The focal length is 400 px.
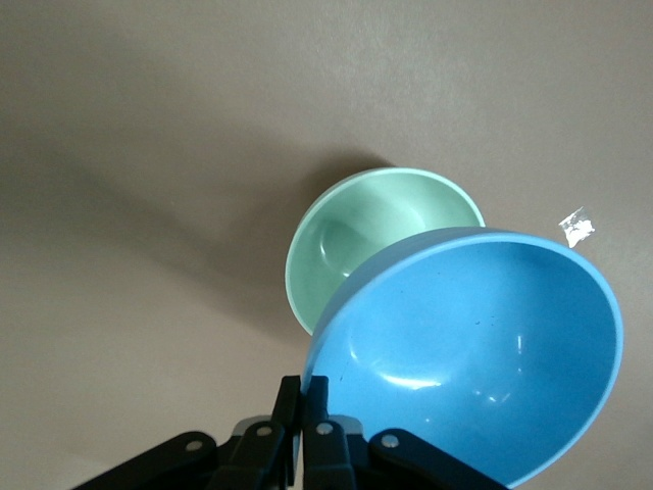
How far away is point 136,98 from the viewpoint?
23.8 cm

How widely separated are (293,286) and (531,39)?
0.228m

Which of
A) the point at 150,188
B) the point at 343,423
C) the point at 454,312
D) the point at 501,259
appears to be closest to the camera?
the point at 343,423

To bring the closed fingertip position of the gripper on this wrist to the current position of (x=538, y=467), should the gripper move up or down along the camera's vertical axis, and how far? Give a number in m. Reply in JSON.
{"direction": "down", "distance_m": 0.036}

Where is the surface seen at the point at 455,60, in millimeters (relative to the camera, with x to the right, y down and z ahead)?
(83, -125, 260)

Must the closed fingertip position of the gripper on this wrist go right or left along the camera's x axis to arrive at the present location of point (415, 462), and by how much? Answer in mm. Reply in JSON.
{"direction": "right", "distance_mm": 32}

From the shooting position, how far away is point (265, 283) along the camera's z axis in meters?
0.303

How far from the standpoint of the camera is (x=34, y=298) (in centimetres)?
27.7

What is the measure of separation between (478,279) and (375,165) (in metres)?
0.125

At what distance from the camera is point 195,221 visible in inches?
10.80

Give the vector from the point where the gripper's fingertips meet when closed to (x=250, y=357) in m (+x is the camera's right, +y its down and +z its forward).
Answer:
(-0.056, 0.028, 0.164)

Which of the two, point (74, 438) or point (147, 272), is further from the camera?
point (74, 438)

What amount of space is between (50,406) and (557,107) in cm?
45.4

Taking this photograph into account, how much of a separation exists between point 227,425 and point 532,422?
26.4 cm

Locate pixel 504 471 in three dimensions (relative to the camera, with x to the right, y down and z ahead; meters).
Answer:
(0.082, 0.103, 0.183)

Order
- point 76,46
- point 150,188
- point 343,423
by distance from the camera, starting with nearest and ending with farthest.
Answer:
point 343,423 → point 76,46 → point 150,188

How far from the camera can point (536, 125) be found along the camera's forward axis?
28.7 centimetres

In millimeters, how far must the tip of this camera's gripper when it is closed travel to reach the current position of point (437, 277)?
81

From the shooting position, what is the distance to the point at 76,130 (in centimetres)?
23.9

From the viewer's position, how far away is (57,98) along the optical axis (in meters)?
0.231

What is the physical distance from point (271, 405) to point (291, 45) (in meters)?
0.289

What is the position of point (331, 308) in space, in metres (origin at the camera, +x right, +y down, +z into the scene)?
(0.001, 0.022, 0.148)

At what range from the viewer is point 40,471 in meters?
0.340

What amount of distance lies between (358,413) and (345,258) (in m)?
0.125

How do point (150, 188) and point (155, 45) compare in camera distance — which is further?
point (150, 188)

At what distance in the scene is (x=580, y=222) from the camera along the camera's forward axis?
32.8 cm

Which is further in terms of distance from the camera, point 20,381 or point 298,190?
point 20,381
